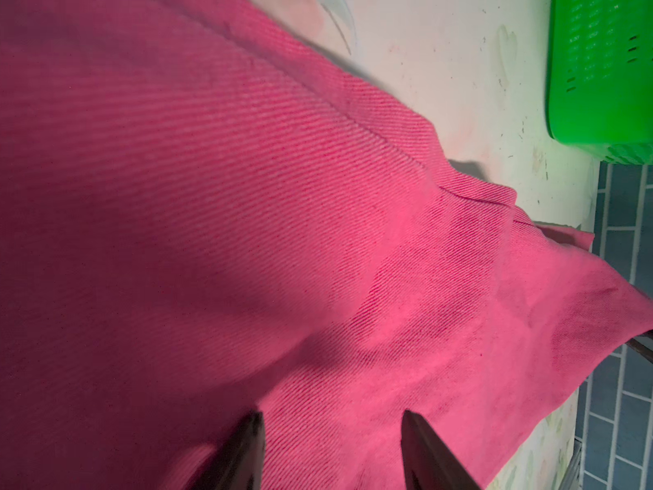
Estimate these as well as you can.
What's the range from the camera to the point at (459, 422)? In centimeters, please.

18 centimeters.

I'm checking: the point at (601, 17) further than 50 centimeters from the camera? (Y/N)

N.

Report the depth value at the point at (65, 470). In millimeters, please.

64 millimeters.

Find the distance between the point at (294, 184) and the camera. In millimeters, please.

86 millimeters.

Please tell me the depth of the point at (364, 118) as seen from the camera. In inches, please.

4 inches.

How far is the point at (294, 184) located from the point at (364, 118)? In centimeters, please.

4 centimeters.

